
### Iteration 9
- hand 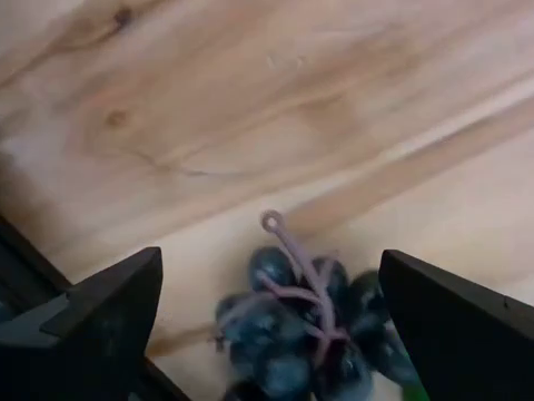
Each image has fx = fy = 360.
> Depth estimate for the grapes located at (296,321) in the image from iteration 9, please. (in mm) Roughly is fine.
121 mm

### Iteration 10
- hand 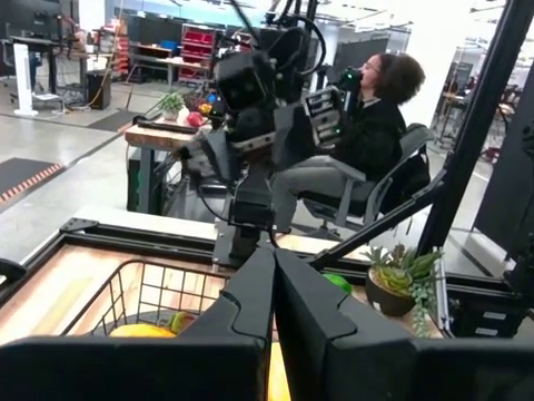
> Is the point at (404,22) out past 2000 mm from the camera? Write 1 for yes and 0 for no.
1
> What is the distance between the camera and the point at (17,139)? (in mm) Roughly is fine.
3742 mm
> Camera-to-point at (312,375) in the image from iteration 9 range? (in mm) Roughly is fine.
124 mm
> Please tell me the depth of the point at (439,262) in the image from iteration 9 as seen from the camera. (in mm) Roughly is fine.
162 mm
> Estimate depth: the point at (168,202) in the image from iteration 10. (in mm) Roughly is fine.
2435 mm
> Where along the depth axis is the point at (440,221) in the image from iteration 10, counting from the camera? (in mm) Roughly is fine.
693 mm
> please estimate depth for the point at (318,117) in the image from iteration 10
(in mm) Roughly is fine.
403 mm
